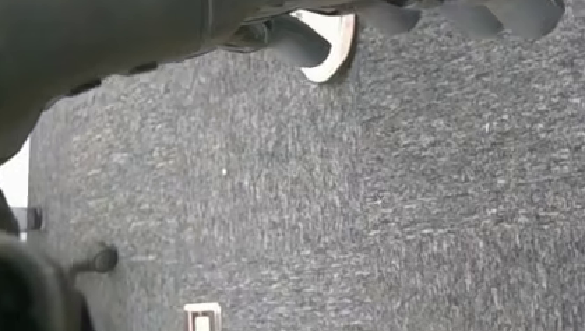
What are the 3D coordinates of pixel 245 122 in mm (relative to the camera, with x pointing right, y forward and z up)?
(-39, 551, 37)

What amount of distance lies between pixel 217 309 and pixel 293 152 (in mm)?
162

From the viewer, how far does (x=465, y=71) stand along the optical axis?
0.393 m

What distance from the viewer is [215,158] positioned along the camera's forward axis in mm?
574

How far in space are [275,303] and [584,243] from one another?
0.852 ft

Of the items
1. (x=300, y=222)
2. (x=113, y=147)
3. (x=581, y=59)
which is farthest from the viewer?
(x=113, y=147)

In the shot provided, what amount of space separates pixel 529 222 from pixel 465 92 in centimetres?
9.8

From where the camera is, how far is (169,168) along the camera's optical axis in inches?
24.63

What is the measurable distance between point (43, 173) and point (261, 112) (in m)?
0.409

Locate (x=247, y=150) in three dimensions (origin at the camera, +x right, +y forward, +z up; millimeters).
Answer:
(-36, 543, 12)

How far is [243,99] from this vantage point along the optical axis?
0.555 metres

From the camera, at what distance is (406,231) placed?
1.345 ft

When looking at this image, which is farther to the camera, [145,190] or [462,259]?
[145,190]

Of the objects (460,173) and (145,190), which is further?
(145,190)

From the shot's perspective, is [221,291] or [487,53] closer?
[487,53]

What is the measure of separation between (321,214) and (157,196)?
22.8cm

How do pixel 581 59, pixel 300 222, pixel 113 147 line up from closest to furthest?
pixel 581 59 < pixel 300 222 < pixel 113 147

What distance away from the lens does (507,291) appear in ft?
1.148

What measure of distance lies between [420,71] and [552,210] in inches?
5.46

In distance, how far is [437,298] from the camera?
385 mm

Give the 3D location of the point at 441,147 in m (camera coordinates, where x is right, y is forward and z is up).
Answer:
(0.101, 0.399, 0.012)

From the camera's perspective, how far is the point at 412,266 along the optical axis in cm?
40.3

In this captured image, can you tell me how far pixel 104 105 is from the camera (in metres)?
0.733
